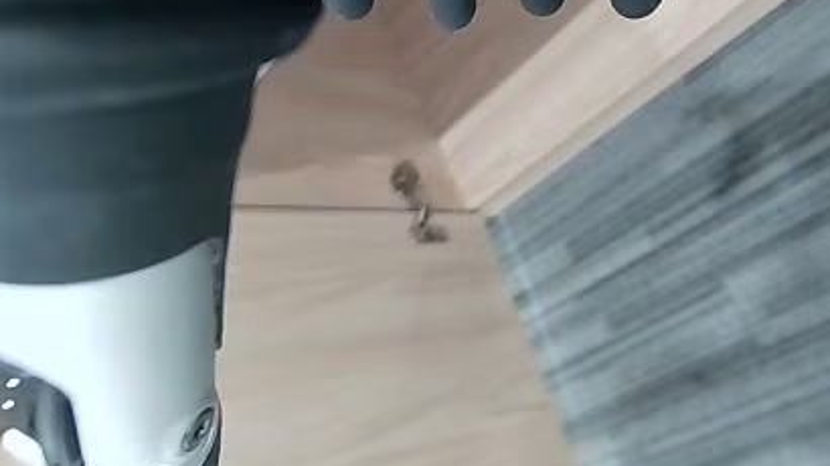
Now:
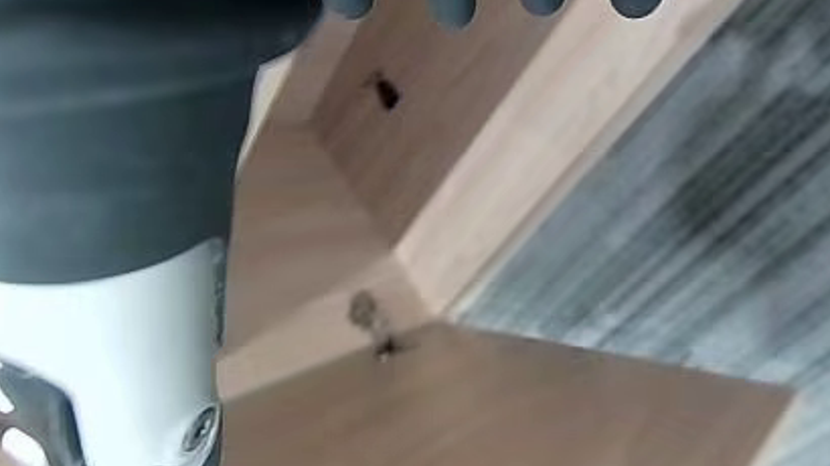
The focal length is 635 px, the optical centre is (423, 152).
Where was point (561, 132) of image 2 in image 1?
[647, 44]
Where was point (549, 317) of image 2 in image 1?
[582, 232]
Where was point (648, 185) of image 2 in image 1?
[720, 116]
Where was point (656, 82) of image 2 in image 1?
[759, 9]
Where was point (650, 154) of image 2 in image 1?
[730, 86]
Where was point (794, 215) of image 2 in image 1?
out of view
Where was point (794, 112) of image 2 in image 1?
out of view
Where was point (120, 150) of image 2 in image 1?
on the gripper
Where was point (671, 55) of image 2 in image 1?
out of view
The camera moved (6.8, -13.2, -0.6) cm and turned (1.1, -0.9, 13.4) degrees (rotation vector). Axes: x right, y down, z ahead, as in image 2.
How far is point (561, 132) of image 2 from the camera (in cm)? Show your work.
Match in image 1: (647, 44)
Lens distortion: small
Without the rotation = (647, 44) rotated by (-1.1, 0.9, -13.4) degrees = (627, 6)
Shift in y = 6 - 132 = -126 px
Pixels from centre = 6 - 152 = -146 px
Depth = (focal length * move down - pixels from centre * move ahead) / shift = (635 * (-13.2) - (-146) * (-0.6)) / (-126) = (-8382 - 87.6) / (-126) = -8469.6 / (-126) = 67.2 cm
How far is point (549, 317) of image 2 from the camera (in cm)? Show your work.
Match in image 1: (582, 232)
Lens distortion: small
Without the rotation = (582, 232) rotated by (-1.1, 0.9, -13.4) degrees = (609, 204)
Shift in y = 204 - 317 = -113 px
Pixels from centre = 204 - 152 = 52 px
Depth = (focal length * move down - pixels from centre * move ahead) / shift = (635 * (-13.2) - 52 * (-0.6)) / (-113) = (-8382 - (-31.2)) / (-113) = -8350.8 / (-113) = 73.9 cm
